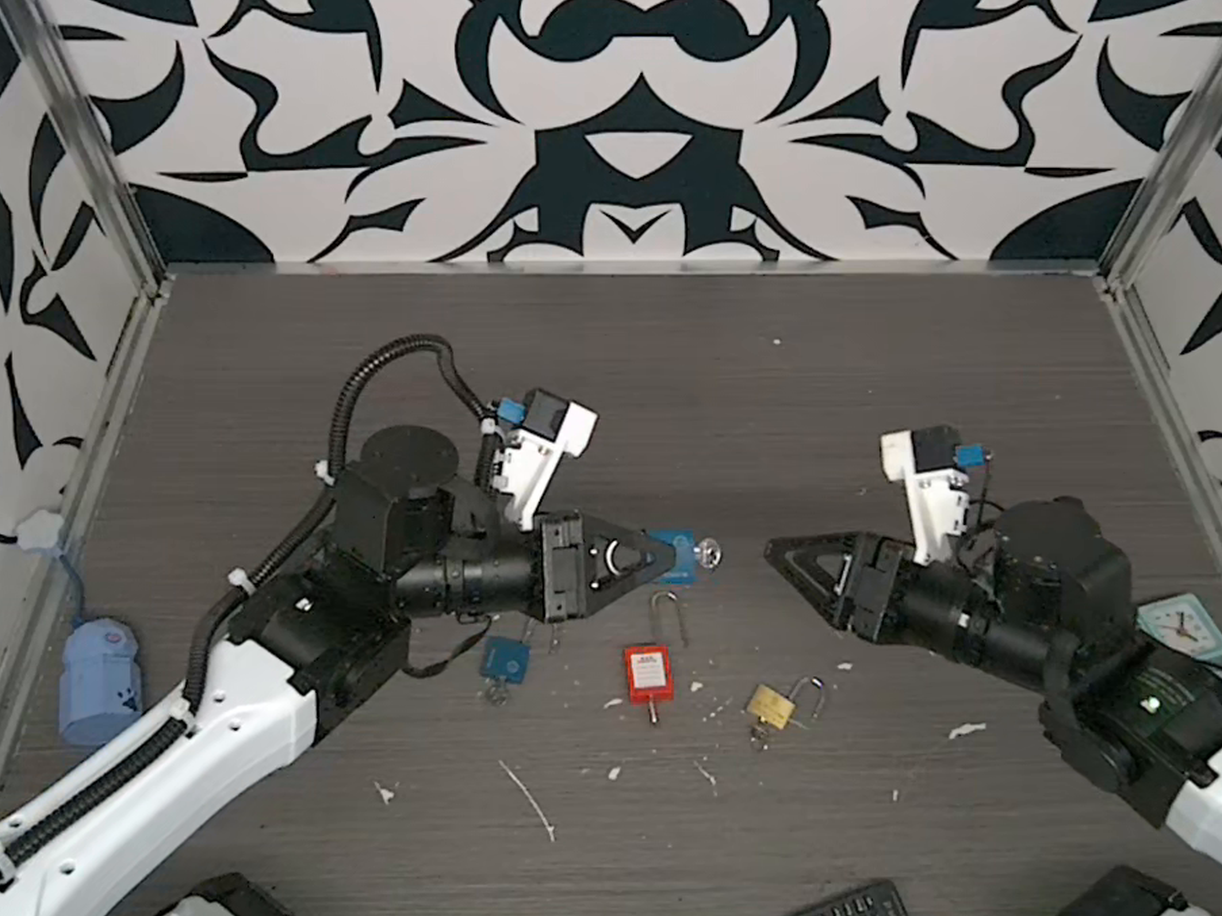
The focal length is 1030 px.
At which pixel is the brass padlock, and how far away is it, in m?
(776, 708), 0.897 m
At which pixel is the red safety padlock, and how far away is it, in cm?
(648, 671), 90.3 cm
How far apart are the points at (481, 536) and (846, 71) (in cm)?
70.3
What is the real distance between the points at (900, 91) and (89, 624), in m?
0.96
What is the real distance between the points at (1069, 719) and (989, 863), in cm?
33.9
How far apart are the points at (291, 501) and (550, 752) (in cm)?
40.5
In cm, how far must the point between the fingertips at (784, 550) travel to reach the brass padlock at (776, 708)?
23.0
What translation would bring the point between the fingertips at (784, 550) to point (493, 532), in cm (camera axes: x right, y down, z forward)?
-20.1, -2.6, -8.7
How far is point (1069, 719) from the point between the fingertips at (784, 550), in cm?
22.4
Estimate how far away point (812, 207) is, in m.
1.22
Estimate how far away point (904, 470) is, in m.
0.69
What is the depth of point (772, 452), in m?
0.68
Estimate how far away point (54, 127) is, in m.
1.08
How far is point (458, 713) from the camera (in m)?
0.89
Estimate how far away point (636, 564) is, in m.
0.69
